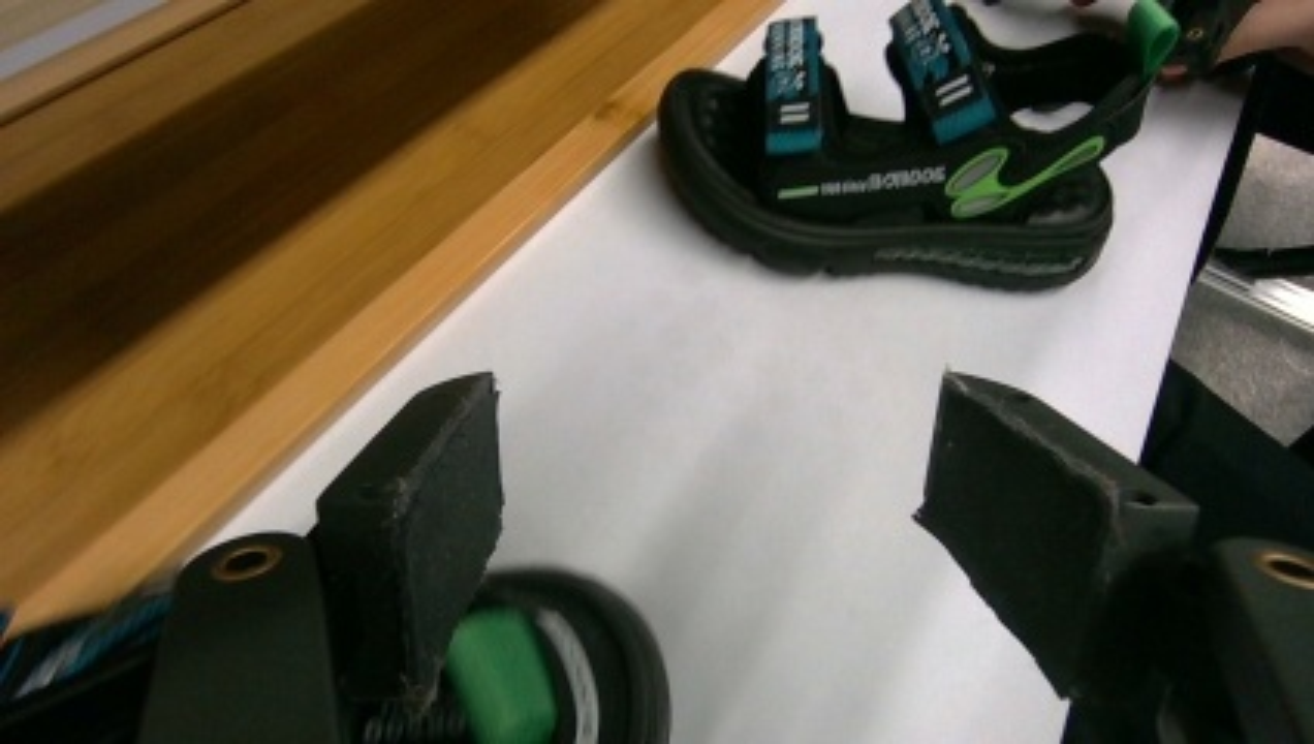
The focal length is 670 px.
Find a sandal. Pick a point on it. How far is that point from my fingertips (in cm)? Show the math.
Where the fingertips would meet: at (718, 410), depth ≈ 11.2 cm
Sandal: at (956, 193), depth ≈ 24.4 cm
Forward = object depth - fingertip depth = 24.4 - 11.2 = 13.2 cm
Right of the fingertips ≈ 9.9 cm
Down from the fingertips ≈ -7.1 cm
Straight-line distance = √(forward² + right² + down²) = √(13.2² + 9.9² + (-7.1)²) = 18.0 cm
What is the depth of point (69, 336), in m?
0.231
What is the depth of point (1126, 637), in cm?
7.0
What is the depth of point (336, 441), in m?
0.223
